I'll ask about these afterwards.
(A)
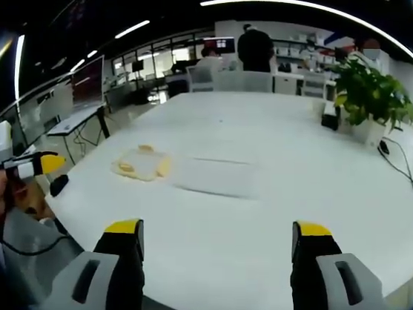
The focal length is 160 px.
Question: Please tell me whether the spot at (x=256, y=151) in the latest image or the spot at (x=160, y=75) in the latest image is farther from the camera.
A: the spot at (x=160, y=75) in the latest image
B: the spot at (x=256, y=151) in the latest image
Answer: A

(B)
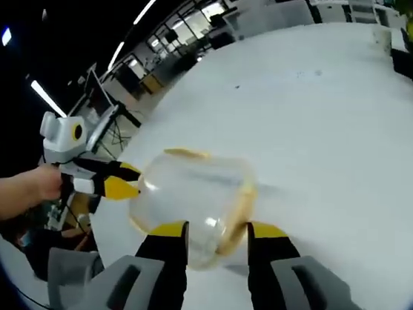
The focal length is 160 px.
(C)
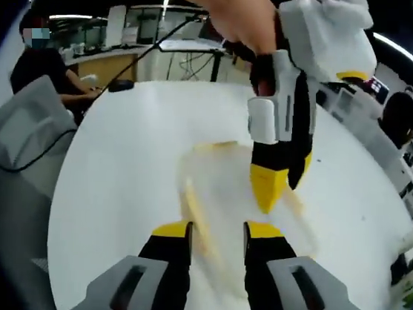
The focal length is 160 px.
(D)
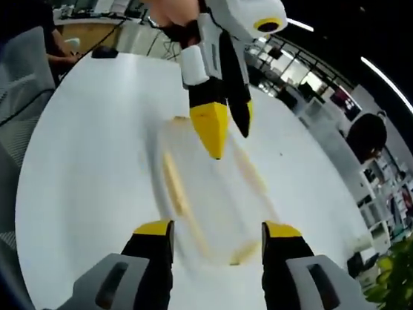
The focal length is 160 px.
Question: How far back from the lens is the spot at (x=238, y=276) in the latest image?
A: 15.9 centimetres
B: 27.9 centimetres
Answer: A

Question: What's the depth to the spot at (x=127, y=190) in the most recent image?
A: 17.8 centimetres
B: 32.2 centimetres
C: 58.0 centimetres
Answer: A

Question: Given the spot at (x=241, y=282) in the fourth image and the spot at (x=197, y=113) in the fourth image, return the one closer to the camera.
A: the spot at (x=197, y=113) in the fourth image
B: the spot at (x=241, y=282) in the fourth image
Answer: A

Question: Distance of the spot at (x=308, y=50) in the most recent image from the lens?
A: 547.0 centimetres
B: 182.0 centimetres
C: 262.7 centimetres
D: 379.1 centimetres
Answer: D

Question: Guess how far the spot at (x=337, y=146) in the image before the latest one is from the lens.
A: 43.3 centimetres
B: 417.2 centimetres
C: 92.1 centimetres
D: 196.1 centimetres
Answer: A

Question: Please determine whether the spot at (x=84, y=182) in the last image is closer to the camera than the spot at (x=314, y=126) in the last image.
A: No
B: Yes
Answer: B

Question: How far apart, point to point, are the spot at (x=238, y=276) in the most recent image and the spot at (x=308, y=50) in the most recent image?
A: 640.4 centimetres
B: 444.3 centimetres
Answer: A

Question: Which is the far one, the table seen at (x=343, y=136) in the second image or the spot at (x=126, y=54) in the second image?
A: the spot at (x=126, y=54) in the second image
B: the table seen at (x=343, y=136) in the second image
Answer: A

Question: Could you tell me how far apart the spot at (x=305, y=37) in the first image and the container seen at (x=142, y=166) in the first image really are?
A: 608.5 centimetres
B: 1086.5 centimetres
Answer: A

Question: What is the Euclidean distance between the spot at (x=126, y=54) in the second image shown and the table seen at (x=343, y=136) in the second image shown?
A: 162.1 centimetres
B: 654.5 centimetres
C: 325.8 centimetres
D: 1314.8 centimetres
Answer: B

